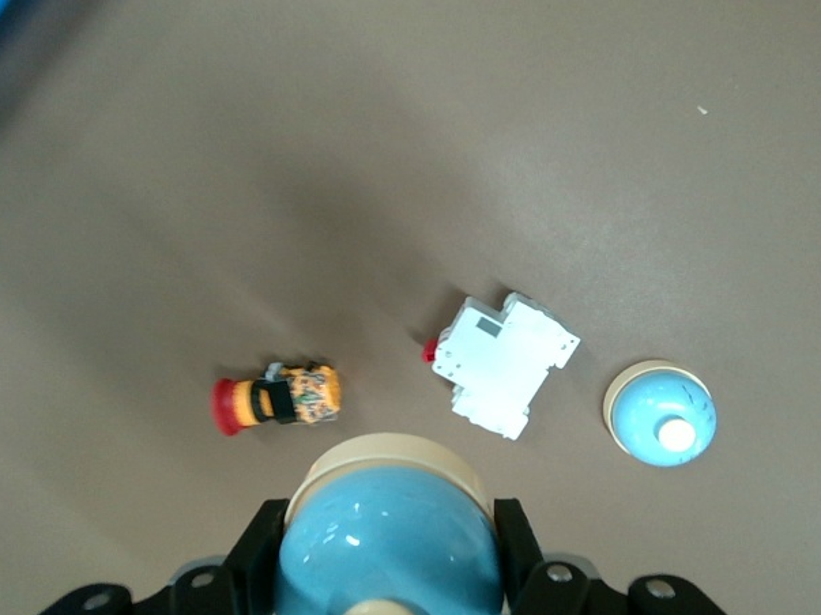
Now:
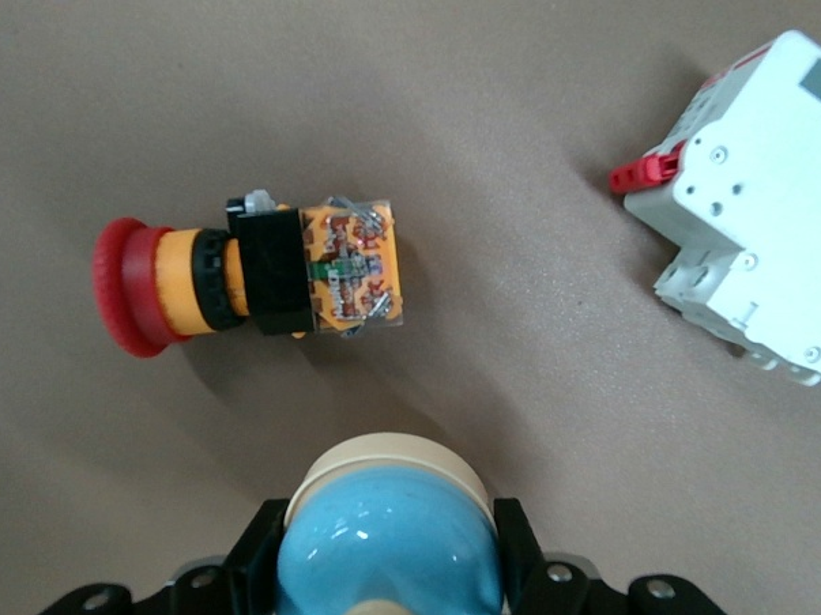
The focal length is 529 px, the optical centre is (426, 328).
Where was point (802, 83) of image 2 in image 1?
[477, 325]
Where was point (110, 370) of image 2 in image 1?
[215, 433]
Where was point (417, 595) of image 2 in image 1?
moved
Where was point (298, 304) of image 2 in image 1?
[291, 413]
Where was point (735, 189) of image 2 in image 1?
[457, 366]
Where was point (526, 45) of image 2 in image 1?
[384, 287]
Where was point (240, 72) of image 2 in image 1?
[260, 304]
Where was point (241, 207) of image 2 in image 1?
[264, 378]
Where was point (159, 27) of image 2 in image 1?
[224, 287]
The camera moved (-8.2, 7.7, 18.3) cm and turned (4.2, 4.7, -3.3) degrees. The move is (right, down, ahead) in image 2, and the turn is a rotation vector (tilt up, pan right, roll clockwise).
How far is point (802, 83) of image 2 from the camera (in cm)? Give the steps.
Same point in image 1: (477, 325)
Lens distortion: small
Corrected for the turn = (477, 325) rotated by (-4.2, -4.7, 3.3) degrees = (432, 365)
Disparity in x = 432 - 802 = -370 px
Pixels from centre = 432 - 426 = 6 px
Depth = (focal length × move right - pixels from centre × move ahead) / disparity = (529 × (-8.2) - 6 × 18.3) / (-370) = (-4337.8 - 109.8) / (-370) = -4447.6 / (-370) = 12.0 cm
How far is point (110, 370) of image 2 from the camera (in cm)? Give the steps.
Same point in image 1: (215, 433)
Lens distortion: small
Corrected for the turn = (215, 433) rotated by (-4.2, -4.7, 3.3) degrees = (151, 464)
Disparity in y = 464 - 370 = 94 px
Pixels from centre = 464 - 328 = 136 px
Depth = (focal length × move down - pixels from centre × move ahead) / disparity = (529 × 7.7 - 136 × 18.3) / 94 = (4073.3 - 2488.8) / 94 = 1584.5 / 94 = 16.9 cm
